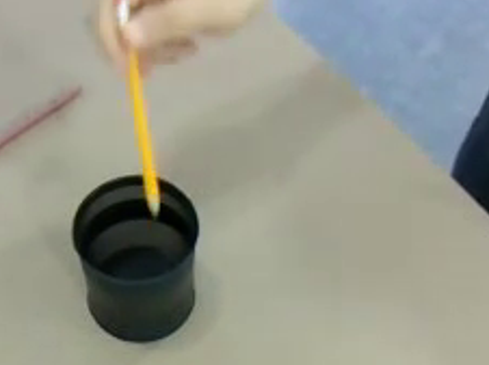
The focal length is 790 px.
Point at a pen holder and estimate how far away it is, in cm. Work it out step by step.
Pixel: (137, 255)
Edge pixels: (136, 176), (136, 342)
Size in the image = 342 - 176 = 166 px
Actual size ≈ 12.0 cm
Distance = focal length × actual size / size in the image = 790 × 12.0 / 166 = 57.1 cm
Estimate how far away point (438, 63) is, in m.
1.931
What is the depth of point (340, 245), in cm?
60.8
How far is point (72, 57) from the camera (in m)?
0.712
